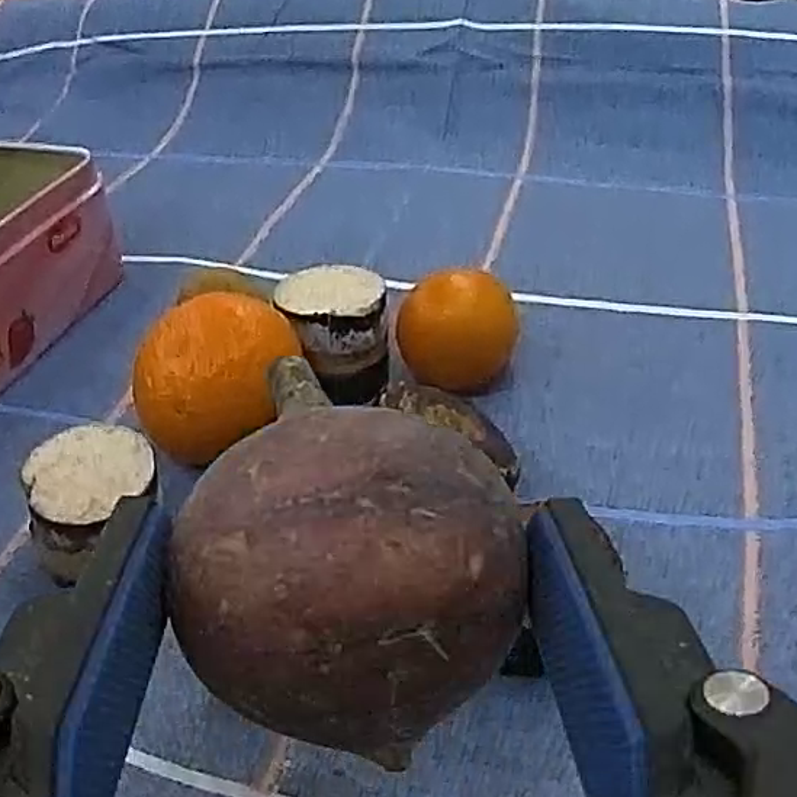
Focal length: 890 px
Suppose a leash fixed at the camera lets a toy go as far as the large purple-brown fruit @ (x=352, y=548) at most. Could the toy get to the orange @ (x=458, y=325)? no
Treating the image as a 2D array with row 0 at the bottom, is the orange @ (x=458, y=325) in a lower-numbered row than the large purple-brown fruit @ (x=352, y=548)? no
If the large purple-brown fruit @ (x=352, y=548) and the orange @ (x=458, y=325) were slid sideways until both sat on one line of sight from the camera, which would block the view of the other, the large purple-brown fruit @ (x=352, y=548) or the orange @ (x=458, y=325)? the large purple-brown fruit
